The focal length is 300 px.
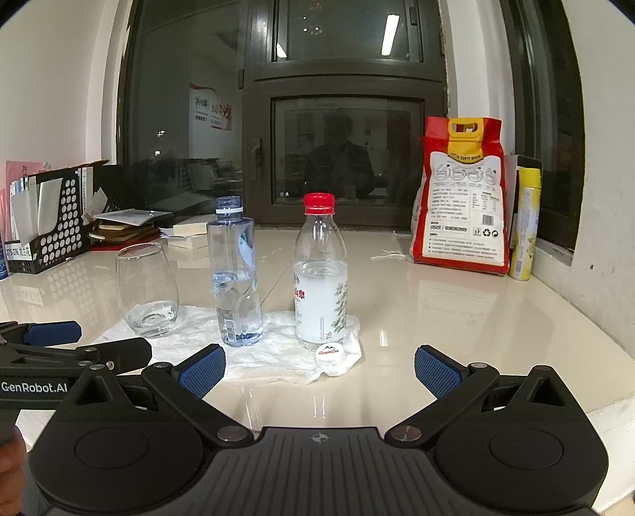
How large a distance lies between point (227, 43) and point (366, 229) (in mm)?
915

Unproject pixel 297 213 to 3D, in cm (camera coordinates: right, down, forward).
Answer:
(-8.6, -22.4, 101.3)

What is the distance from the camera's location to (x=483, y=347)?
32.8cm

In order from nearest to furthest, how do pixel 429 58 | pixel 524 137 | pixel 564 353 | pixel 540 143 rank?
pixel 564 353 < pixel 540 143 < pixel 524 137 < pixel 429 58

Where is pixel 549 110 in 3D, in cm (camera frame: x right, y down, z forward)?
(58.4, -42.8, 49.5)

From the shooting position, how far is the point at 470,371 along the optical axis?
0.293 feet

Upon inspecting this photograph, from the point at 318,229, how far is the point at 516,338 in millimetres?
306

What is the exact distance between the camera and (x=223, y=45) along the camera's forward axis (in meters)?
0.830

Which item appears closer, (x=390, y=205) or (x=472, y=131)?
(x=472, y=131)

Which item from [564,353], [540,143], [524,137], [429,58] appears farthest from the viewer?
[429,58]

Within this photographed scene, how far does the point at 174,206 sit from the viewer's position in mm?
1100

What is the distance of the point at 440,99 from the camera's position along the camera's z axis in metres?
0.810

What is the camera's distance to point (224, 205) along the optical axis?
299 mm

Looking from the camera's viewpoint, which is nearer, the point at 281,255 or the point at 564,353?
the point at 564,353

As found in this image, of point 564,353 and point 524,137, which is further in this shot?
point 524,137

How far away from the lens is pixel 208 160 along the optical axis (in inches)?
39.84

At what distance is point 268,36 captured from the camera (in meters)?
0.790

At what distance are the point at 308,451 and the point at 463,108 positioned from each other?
1.001 meters

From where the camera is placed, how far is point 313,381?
0.286m

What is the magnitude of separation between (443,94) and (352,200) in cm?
50.8

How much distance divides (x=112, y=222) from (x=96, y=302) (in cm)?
54.9

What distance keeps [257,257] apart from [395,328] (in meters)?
0.431

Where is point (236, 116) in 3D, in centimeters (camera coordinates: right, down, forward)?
(-31.3, -59.0, 93.8)
